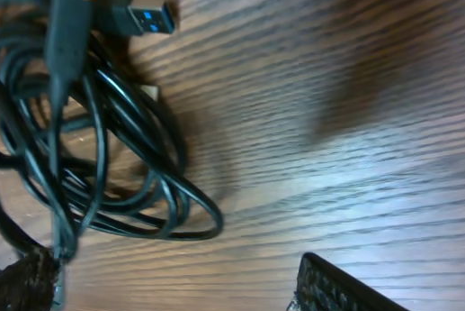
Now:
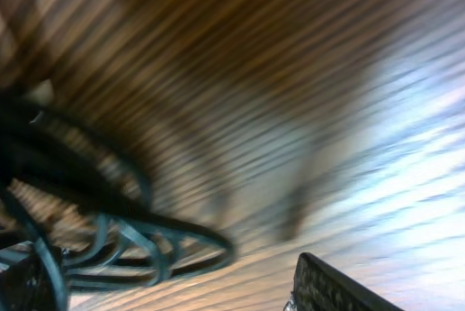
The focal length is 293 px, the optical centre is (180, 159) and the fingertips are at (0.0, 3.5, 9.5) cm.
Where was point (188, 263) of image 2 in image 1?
[185, 230]
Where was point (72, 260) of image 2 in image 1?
[107, 202]
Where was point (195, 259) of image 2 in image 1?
[192, 228]
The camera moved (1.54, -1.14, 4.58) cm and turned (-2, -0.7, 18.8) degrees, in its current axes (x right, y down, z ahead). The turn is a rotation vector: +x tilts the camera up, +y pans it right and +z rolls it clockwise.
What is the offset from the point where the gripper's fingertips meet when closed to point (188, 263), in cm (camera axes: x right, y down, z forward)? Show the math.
Match in image 1: (185, 230)
Lens distortion: small
With the camera's turn undone = (185, 230) rotated by (2, 0.7, -18.8) degrees = (209, 214)
Disparity in y = 214 - 263 = -49 px
Pixels from centre = 214 - 159 = 55 px
Depth = (focal length * move down - pixels from centre * move ahead) / disparity = (293 * (-1.14) - 55 * 4.58) / (-49) = (-334.02 - 251.9) / (-49) = -585.92 / (-49) = 12.0 cm
Right of the camera = (x - centre x) * depth / focal length = (188 - 180) * 12.0 / 293 = 0.3 cm
Down from the camera = (y - centre y) * depth / focal length = (263 - 159) * 12.0 / 293 = 4.3 cm
From the fingertips = (right, down, depth) - fingertips = (0.3, 4.3, 12.0) - (0.0, 3.5, 9.5) = (0.3, 0.8, 2.5) cm
Would the fingertips close on that exact spot? no
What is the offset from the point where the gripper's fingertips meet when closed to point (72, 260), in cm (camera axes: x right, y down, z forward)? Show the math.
Match in image 1: (107, 202)
Lens distortion: small
With the camera's turn undone = (107, 202) rotated by (2, 0.7, -18.8) degrees = (127, 212)
Disparity in x = 127 - 72 = 55 px
Pixels from centre = 127 - 180 = -53 px
Depth = (focal length * move right - pixels from centre * move ahead) / disparity = (293 * 1.54 - (-53) * 4.58) / 55 = (451.22 - (-242.74)) / 55 = 693.96 / 55 = 12.6 cm
Right of the camera = (x - centre x) * depth / focal length = (72 - 180) * 12.6 / 293 = -4.6 cm
Down from the camera = (y - centre y) * depth / focal length = (260 - 159) * 12.6 / 293 = 4.3 cm
From the fingertips = (right, down, depth) - fingertips = (-4.6, 4.3, 12.6) - (0.0, 3.5, 9.5) = (-4.6, 0.8, 3.1) cm
Would the fingertips close on that exact spot? no
